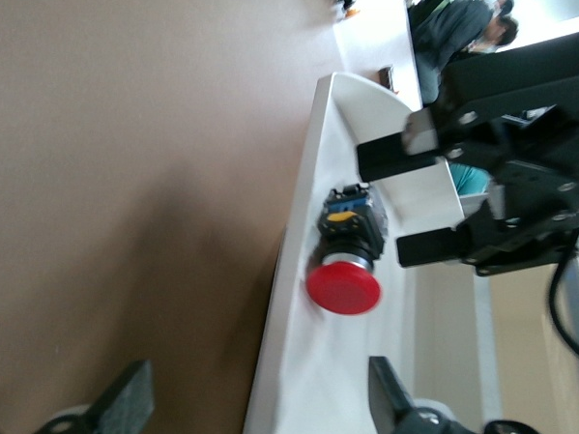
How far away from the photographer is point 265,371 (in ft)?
0.558

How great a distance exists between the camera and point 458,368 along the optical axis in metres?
0.316

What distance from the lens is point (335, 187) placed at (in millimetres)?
252

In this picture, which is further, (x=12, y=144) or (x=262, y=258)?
(x=262, y=258)

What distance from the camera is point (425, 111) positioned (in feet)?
0.653

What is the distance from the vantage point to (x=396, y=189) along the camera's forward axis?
35.8 centimetres

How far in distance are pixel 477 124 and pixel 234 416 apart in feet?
1.085

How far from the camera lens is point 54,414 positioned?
22.0 centimetres

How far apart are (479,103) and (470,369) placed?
0.237 metres

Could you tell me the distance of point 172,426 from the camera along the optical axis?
0.294 metres

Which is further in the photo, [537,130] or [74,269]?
[74,269]

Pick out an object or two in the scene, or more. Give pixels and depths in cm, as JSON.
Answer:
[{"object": "button", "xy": [342, 290], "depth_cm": 20.1}]

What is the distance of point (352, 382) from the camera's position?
25.2 centimetres

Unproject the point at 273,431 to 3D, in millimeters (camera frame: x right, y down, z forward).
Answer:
(-7, 92, 158)

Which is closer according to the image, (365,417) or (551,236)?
(551,236)

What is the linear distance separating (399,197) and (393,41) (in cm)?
95.1

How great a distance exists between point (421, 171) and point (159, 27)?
0.864 feet

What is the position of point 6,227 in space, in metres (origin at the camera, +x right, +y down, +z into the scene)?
(-0.161, 0.006, 0.210)
